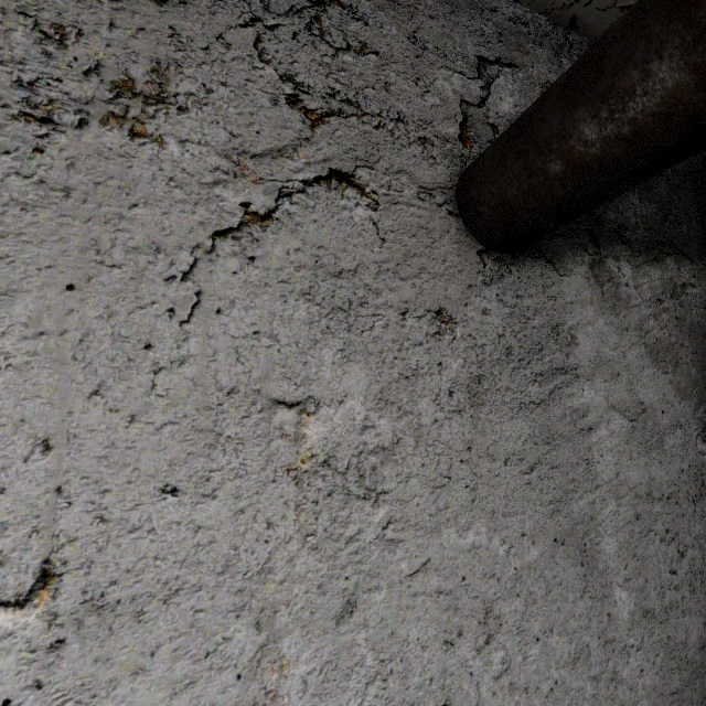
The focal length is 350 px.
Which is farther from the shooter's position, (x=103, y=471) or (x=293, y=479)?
(x=293, y=479)

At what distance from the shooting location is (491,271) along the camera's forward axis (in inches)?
80.3

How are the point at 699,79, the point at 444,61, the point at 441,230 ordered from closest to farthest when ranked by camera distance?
the point at 699,79 → the point at 441,230 → the point at 444,61

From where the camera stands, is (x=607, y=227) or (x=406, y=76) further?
(x=607, y=227)

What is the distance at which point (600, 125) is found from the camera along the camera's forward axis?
1326 millimetres

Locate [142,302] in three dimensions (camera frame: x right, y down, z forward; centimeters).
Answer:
(-80, -19, 134)

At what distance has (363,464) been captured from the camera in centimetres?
155

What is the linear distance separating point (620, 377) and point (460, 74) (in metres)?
2.20

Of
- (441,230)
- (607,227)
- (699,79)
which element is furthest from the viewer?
(607,227)

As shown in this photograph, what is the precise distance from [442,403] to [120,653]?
1.53m

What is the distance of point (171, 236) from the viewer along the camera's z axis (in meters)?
1.42

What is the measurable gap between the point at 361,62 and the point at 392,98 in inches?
9.8

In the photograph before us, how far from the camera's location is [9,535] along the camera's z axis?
3.59 feet

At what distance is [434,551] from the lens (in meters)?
1.61

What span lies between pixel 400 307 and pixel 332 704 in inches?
65.2

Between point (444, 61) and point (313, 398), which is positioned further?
point (444, 61)

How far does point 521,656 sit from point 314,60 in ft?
10.3

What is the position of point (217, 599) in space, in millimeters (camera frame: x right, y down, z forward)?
(-485, 885, 1267)

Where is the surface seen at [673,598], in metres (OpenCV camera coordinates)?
(1.93, 1.48, 2.13)

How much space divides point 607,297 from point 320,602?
251cm

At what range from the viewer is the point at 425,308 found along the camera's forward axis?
1823mm

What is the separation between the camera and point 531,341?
81.1 inches

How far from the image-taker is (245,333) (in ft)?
4.80
